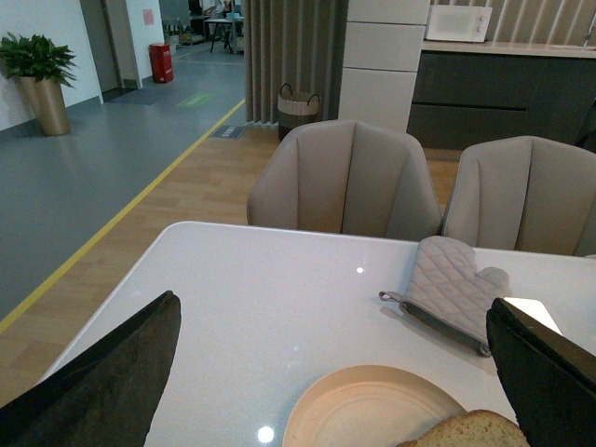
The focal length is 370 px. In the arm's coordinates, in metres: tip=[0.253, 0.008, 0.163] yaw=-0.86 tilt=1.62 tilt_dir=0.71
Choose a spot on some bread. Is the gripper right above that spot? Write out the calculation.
Bread: pixel (475, 429)
Going straight down, the gripper lands: below the image
Offset right in the image ≈ 0.186 m
Offset up in the image ≈ 0.163 m
Image right, in the arm's axes = (cos(yaw), sin(yaw)) = (cos(-0.86), sin(-0.86)) = (0.652, -0.758)
Image up, in the arm's axes = (-sin(yaw), cos(yaw)) = (0.758, 0.652)
Move = offset right · image right + offset up · image up = 0.186 · (0.652, -0.758) + 0.163 · (0.758, 0.652) = (0.245, -0.035) m
Target = tip + move = (0.253, 0.008) + (0.245, -0.035) = (0.498, -0.027) m
Length of the move = √(0.245² + (-0.035)²) = 0.247 m
Lined up (within 0.02 m)? 0.247 ≥ 0.02, so no
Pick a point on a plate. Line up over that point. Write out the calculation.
Plate: pixel (364, 410)
Going straight down, the gripper lands: below the image
Offset right in the image ≈ 0.084 m
Offset up in the image ≈ 0.218 m
Image right, in the arm's axes = (cos(yaw), sin(yaw)) = (cos(-0.86), sin(-0.86)) = (0.652, -0.758)
Image up, in the arm's axes = (-sin(yaw), cos(yaw)) = (0.758, 0.652)
Move = offset right · image right + offset up · image up = 0.084 · (0.652, -0.758) + 0.218 · (0.758, 0.652) = (0.220, 0.078) m
Target = tip + move = (0.253, 0.008) + (0.220, 0.078) = (0.473, 0.086) m
Length of the move = √(0.220² + 0.078²) = 0.233 m
Lined up before moving (within 0.02 m)? 0.233 ≥ 0.02, so no
